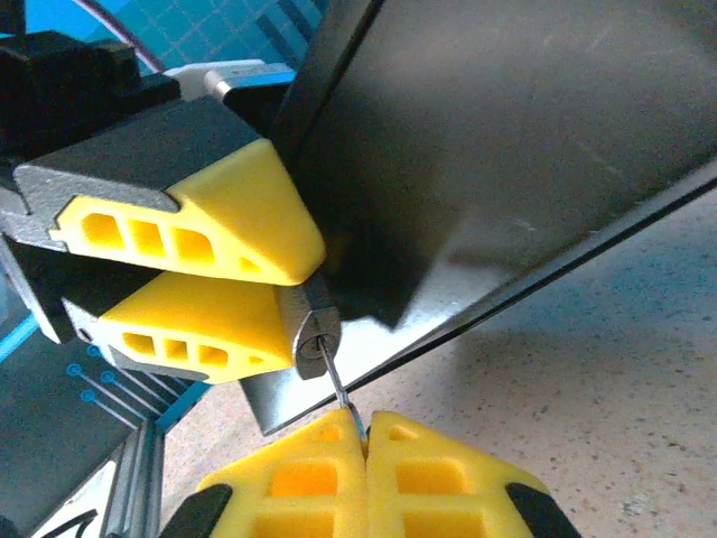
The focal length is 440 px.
Question: Along the viewing direction, how far away is the padlock at (x=310, y=326) (centimeters)? Roughly is fine. Format: JSON
Answer: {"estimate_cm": 11}

Question: Which would the camera see as farther away: the spot at (x=281, y=451) or the spot at (x=173, y=240)? Format: JSON
Answer: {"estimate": "spot at (x=173, y=240)"}

Question: which one closer to camera, the spot at (x=44, y=489) or the spot at (x=38, y=226)? Format: JSON
Answer: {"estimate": "spot at (x=38, y=226)"}

Question: Along the viewing direction, how far away is the spot at (x=164, y=435) (centimeters)? Roughly is fine. Format: JSON
Answer: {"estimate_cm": 62}

Question: Which is further into the scene, the spot at (x=484, y=339) or the spot at (x=433, y=458)? Format: JSON
Answer: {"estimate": "spot at (x=484, y=339)"}

Question: Q: distance between the padlock at (x=310, y=326) and the spot at (x=44, y=489) (centimeters)? Roughly is fine. Format: JSON
Answer: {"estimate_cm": 73}

Question: how far is it the spot at (x=281, y=451) to the spot at (x=38, y=226)
Answer in centimeters. Roughly is fine. Format: JSON
Answer: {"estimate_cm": 9}

